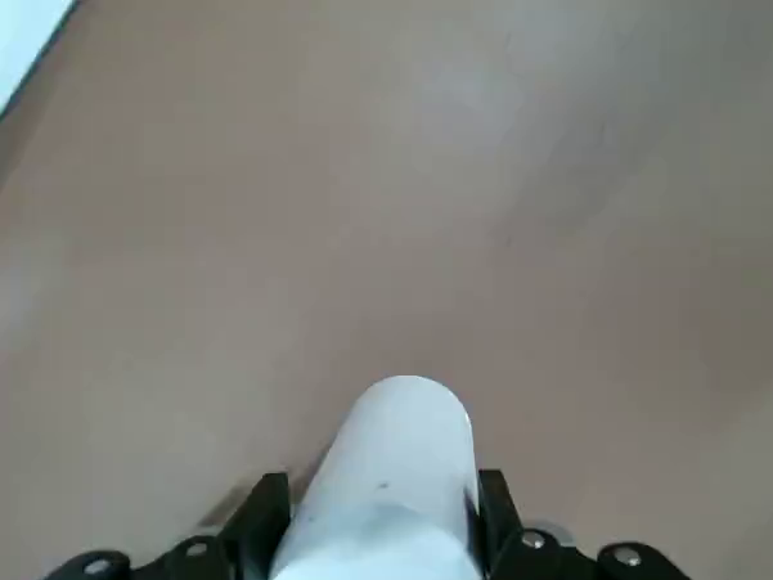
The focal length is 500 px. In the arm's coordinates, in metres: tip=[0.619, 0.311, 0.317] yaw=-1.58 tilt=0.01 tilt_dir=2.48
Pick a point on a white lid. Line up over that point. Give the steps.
White lid: at (392, 489)
Going straight down, the gripper lands at: (386, 485)
Error right in the image ≈ 0.004 m
Error up in the image ≈ 0.015 m
Image right, in the arm's axes = (cos(yaw), sin(yaw)) = (cos(-1.58), sin(-1.58)) = (-0.009, -1.000)
Image up, in the arm's axes = (-sin(yaw), cos(yaw)) = (1.000, -0.009)
Move = error right × image right + error up × image up = 0.004 × (-0.009, -1.000) + 0.015 × (1.000, -0.009) = (0.015, -0.004) m
New position = tip + move = (0.619, 0.311) + (0.015, -0.004) = (0.634, 0.307) m
Length of the move = √(0.015² + (-0.004)²) = 0.016 m
Lined up before moving (within 0.02 m)? 0.016 < 0.02, so yes
